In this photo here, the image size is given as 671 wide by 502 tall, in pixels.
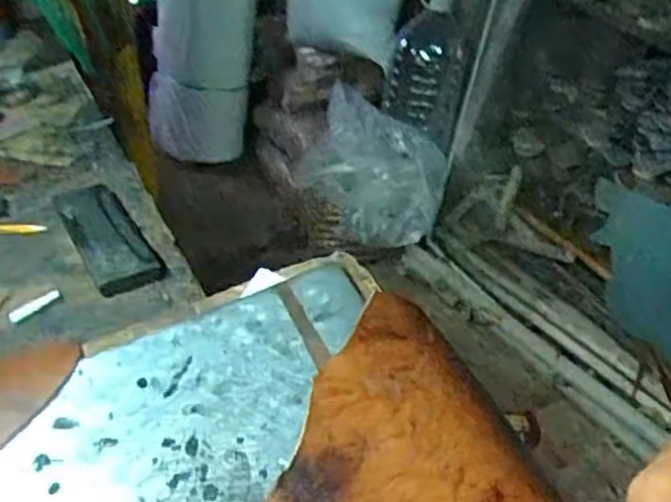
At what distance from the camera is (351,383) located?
1.465 ft

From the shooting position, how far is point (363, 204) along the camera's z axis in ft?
5.47

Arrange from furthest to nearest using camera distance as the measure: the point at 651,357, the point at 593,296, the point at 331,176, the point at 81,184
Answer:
the point at 331,176 → the point at 593,296 → the point at 651,357 → the point at 81,184

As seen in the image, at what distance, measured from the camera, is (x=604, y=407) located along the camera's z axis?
4.966ft

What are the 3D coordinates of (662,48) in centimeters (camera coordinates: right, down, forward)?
(63.6, -39.4, 136.7)

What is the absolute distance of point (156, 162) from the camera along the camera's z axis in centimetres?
187.7

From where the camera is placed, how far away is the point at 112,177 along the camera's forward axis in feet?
2.23

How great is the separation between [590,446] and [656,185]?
584mm

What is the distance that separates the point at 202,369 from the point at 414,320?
155 mm

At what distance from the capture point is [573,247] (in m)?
1.71

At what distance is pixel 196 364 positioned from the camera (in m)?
0.47

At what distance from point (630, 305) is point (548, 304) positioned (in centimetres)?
18.5

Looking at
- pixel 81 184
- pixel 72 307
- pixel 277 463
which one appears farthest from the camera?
pixel 81 184

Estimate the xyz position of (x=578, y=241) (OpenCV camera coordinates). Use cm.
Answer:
(59.1, -2.3, 170.3)

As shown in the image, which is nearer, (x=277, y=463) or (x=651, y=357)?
(x=277, y=463)

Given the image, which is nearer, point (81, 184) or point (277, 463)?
point (277, 463)

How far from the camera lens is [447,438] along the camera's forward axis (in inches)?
16.44

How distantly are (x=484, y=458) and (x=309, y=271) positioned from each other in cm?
19.1

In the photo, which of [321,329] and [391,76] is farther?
[391,76]

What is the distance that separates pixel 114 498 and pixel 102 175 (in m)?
0.37

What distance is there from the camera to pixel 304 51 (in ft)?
6.21

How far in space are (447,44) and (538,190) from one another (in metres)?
0.42

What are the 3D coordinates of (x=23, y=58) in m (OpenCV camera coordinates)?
(-0.398, -0.245, 0.895)
